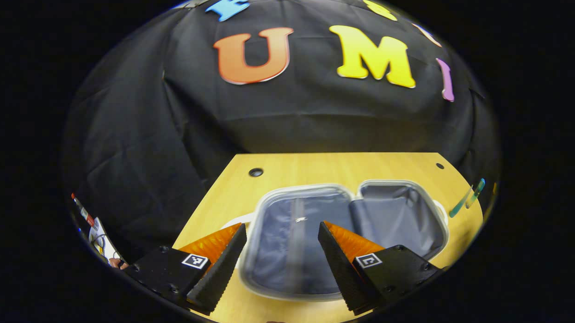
Question: Please report how much more distance separates the camera from point x=172, y=99 than from point x=340, y=239. (in cm) Digits only.
Answer: 28.8

Question: Please report how much more distance separates the camera from point x=194, y=209 than from the wooden table at x=313, y=168. (in cm) Digits only.
Answer: 9.7

Question: Please report how much more distance separates the camera from point x=357, y=88 than from point x=230, y=195. (in cm) Digits only.
Answer: 5.8

Question: Please report how much more distance separates the camera from point x=273, y=148 than from point x=240, y=85. (in cm) Digits only.
Answer: 12.6

Question: How far off is point x=240, y=85 from the wooden table at x=313, y=168? (in cm) Digits only.
Answer: 40.6

